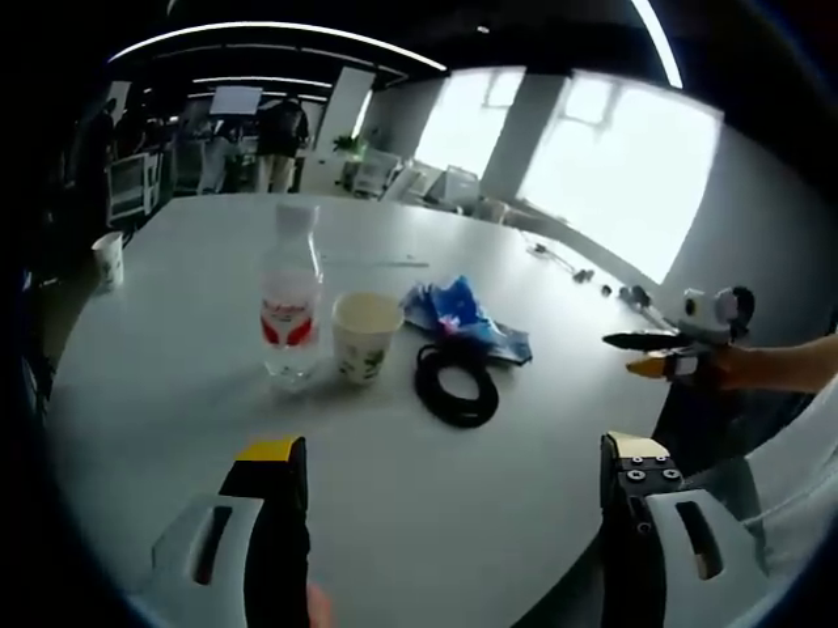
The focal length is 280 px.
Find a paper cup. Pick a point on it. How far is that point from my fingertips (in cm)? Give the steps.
Where the fingertips would meet: at (440, 429), depth ≈ 12.4 cm
Paper cup: at (368, 319), depth ≈ 29.6 cm
Ahead = object depth − fingertip depth = 29.6 − 12.4 = 17.2 cm
Right of the fingertips ≈ -8.2 cm
Down from the fingertips ≈ -5.3 cm
Total distance = √(ahead² + right² + down²) = √(17.2² + (-8.2)² + (-5.3)²) = 19.8 cm
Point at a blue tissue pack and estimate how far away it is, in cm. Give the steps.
Position in the image: (447, 313)
Edges: (413, 287), (529, 345)
Apparent span = √((529 − 413)² + (345 − 287)²) = 130 px
Real span ≈ 20.9 cm
Depth = focal length × real span / apparent span = 280 × 20.9 / 130 = 45.0 cm
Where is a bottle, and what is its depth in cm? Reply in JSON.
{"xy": [292, 271], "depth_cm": 18.0}
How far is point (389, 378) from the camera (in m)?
0.309
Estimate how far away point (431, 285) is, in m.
0.459
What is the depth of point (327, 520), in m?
0.158
